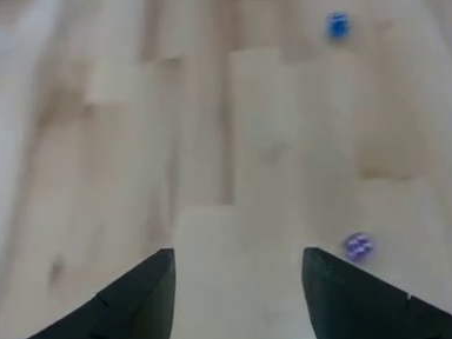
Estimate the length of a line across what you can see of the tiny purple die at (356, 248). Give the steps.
Actual size ≈ 1.8 cm
Opposite edges: (343, 248), (373, 248)
Size in the image = 373 − 343 = 30 px
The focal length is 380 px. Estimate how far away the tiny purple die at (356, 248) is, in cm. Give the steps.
Distance = focal length × actual size / size in the image = 380 × 1.8 / 30 = 22.8 cm
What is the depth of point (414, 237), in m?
0.241
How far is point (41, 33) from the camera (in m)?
0.399
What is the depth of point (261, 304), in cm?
23.6
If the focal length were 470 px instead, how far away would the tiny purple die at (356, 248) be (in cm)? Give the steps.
Distance = focal length × actual size / size in the image = 470 × 1.8 / 30 = 28.2 cm
